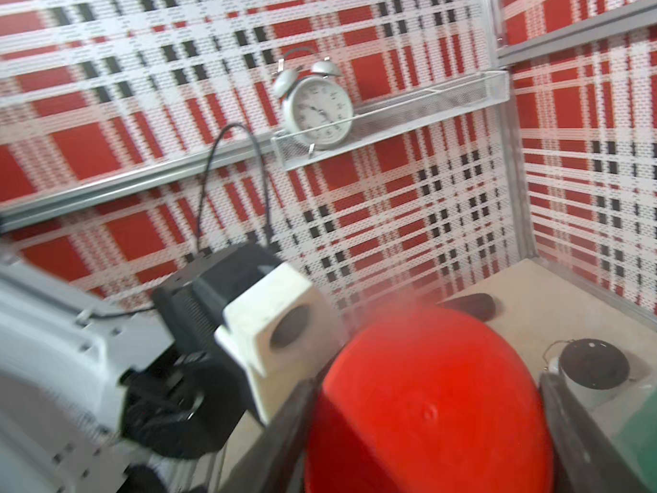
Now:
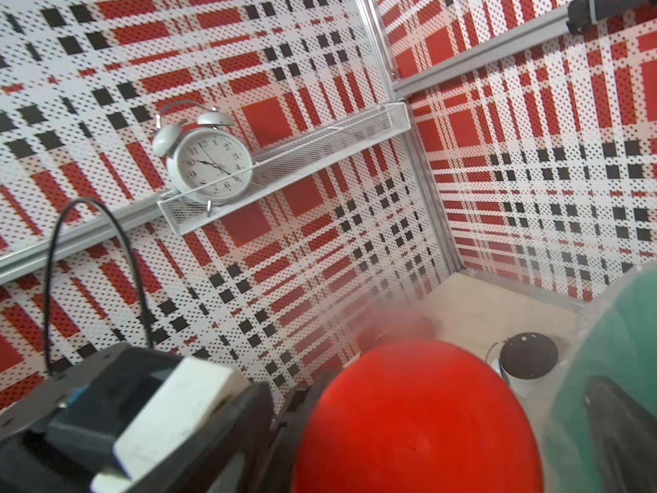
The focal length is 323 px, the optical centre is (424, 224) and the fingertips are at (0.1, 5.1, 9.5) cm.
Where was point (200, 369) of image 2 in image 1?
[290, 275]
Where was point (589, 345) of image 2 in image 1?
out of view
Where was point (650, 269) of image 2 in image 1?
out of view
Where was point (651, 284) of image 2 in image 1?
out of view
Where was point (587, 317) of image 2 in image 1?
out of view
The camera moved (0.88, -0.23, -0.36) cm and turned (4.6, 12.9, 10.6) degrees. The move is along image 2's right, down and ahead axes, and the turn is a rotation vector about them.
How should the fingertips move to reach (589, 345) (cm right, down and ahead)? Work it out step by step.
Match in image 1: out of view, so can't triangulate
Depth: about 21.2 cm
Right of the camera: about 10.8 cm
Down from the camera: about 7.4 cm
Offset = (right, down, depth) - fingertips = (10.8, 7.4, 21.2) - (0.1, 5.1, 9.5) = (10.7, 2.3, 11.7) cm
Would the fingertips close on that exact spot? no
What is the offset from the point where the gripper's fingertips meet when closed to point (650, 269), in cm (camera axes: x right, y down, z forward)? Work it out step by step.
Match in image 1: out of view, so can't triangulate
Depth: about 24.8 cm
Right of the camera: about 17.3 cm
Down from the camera: about 3.3 cm
Offset = (right, down, depth) - fingertips = (17.3, 3.3, 24.8) - (0.1, 5.1, 9.5) = (17.2, -1.8, 15.3) cm
Would the fingertips close on that exact spot? no
